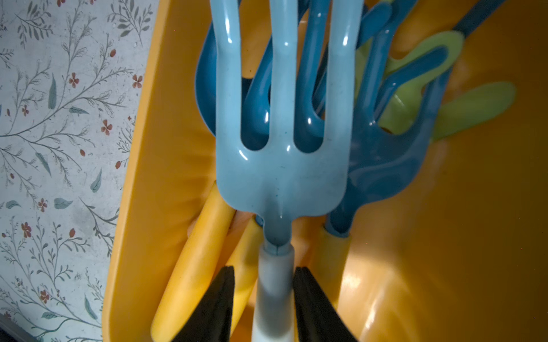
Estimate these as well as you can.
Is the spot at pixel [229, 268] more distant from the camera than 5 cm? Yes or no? yes
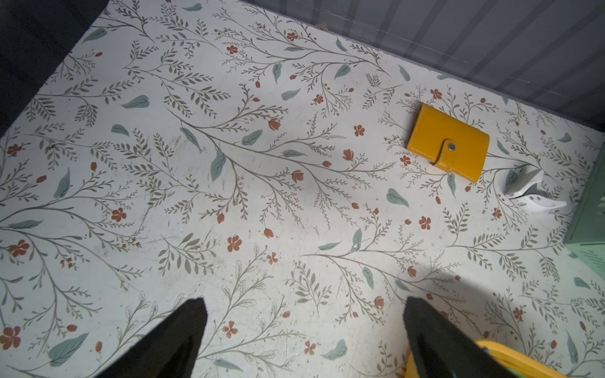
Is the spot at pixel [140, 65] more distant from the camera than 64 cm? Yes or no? no
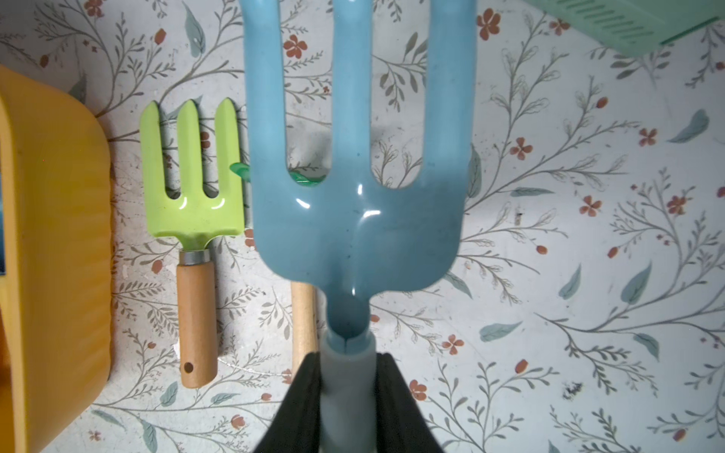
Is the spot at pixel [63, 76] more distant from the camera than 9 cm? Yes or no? yes
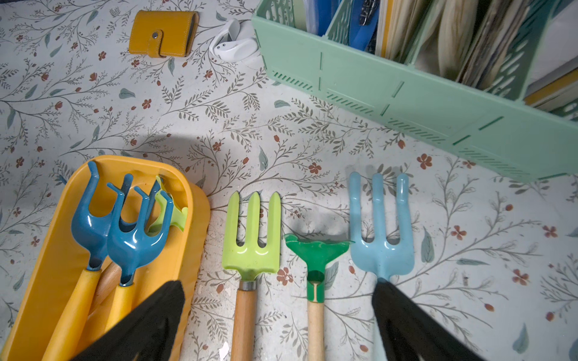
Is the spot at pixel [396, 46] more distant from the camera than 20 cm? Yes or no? yes
